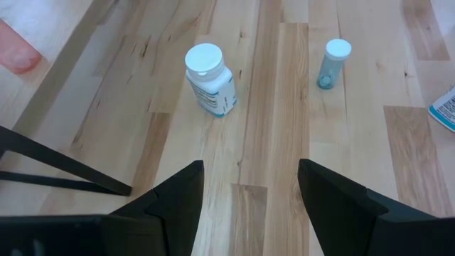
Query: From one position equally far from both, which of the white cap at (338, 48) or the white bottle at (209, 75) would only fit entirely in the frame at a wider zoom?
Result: The white bottle
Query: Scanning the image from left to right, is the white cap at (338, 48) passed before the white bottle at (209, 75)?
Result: No
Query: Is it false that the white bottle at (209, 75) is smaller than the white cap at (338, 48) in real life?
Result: Yes
